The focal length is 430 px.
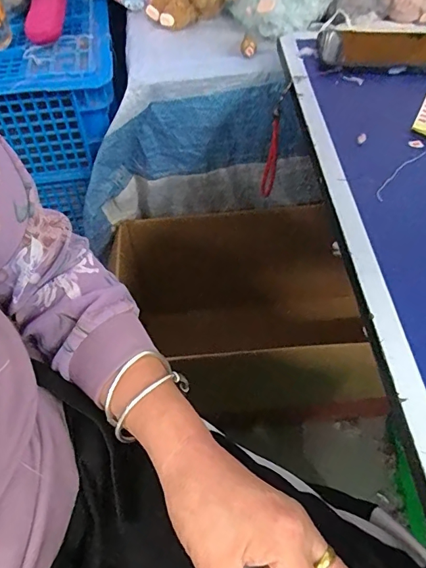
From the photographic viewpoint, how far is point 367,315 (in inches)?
12.77

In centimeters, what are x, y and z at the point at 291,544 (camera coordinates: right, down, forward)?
(4.5, 15.0, 24.4)

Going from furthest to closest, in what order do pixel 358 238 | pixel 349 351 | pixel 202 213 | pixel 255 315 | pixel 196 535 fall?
pixel 255 315 > pixel 202 213 > pixel 349 351 > pixel 358 238 > pixel 196 535

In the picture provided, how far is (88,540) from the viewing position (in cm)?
32.7

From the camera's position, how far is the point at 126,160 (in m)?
0.659

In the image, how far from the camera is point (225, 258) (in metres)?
0.877

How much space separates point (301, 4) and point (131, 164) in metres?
0.314

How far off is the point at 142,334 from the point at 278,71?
41.7 centimetres

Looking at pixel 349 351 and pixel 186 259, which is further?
pixel 186 259

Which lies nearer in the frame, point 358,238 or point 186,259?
point 358,238

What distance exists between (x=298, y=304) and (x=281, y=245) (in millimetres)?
126

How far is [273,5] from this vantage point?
1.930ft

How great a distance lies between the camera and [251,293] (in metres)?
0.890

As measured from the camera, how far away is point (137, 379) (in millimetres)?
317

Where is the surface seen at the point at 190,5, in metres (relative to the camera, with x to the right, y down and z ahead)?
(-0.031, -0.387, 0.624)

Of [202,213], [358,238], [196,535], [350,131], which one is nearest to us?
[196,535]

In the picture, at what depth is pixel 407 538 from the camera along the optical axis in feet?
1.130

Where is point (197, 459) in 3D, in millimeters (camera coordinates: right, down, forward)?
(-10, 115, 276)

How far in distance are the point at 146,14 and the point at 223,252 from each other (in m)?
0.417

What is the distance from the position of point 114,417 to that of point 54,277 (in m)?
0.124

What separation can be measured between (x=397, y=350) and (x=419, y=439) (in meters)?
0.061

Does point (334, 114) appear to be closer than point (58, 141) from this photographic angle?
Yes

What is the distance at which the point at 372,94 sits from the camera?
0.508 metres
